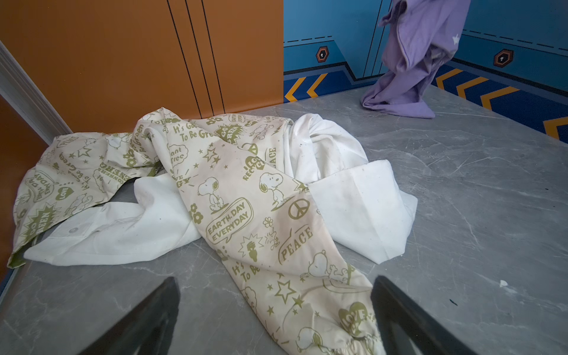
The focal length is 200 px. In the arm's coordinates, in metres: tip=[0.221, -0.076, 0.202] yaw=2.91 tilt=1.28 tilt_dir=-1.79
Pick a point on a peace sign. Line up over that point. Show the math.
Peace sign: at (300, 205)
Spot straight below the gripper: (279, 353)
Offset right in the image: about 0.029 m
Offset up in the image: about 0.125 m
Image right, in the arm's axes = (cos(yaw), sin(yaw)) = (cos(2.91), sin(2.91)) = (-0.973, 0.230)
Image up, in the arm's axes = (-sin(yaw), cos(yaw)) = (-0.230, -0.973)
Move = offset right * image right + offset up * image up = 0.029 * (-0.973, 0.230) + 0.125 * (-0.230, -0.973) = (-0.057, -0.115) m
New position = tip + move = (0.221, -0.076) + (-0.057, -0.115) = (0.164, -0.191) m
Distance to move = sqrt((-0.057)^2 + (-0.115)^2) = 0.128 m
Lined up before the move (within 0.02 m)? 0.128 >= 0.02, so no
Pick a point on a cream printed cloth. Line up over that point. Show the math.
Cream printed cloth: at (253, 210)
Spot straight below the gripper: (279, 353)
Offset right in the image: about -0.035 m
Offset up in the image: about 0.138 m
Image right, in the arm's axes = (cos(yaw), sin(yaw)) = (cos(2.91), sin(2.91)) = (-0.973, 0.230)
Image up, in the arm's axes = (-sin(yaw), cos(yaw)) = (-0.230, -0.973)
Move = offset right * image right + offset up * image up = -0.035 * (-0.973, 0.230) + 0.138 * (-0.230, -0.973) = (0.002, -0.142) m
New position = tip + move = (0.221, -0.076) + (0.002, -0.142) = (0.223, -0.218) m
Distance to move = sqrt(0.002^2 + (-0.142)^2) = 0.142 m
Lined up before the move (within 0.02 m)? 0.142 >= 0.02, so no
